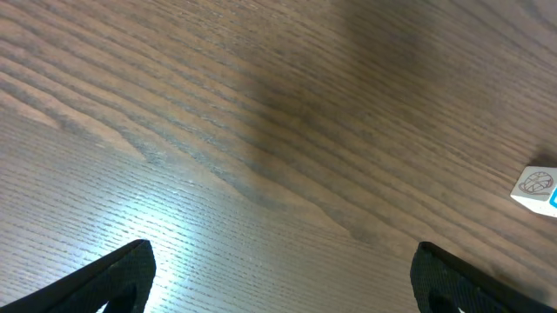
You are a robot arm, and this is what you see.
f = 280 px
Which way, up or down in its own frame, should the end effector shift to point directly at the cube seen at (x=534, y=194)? down
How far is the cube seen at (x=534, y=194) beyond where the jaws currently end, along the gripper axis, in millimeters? about 110 millimeters
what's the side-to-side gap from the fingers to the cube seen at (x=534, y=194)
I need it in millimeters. right by 196 millimeters
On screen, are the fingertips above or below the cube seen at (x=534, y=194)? below
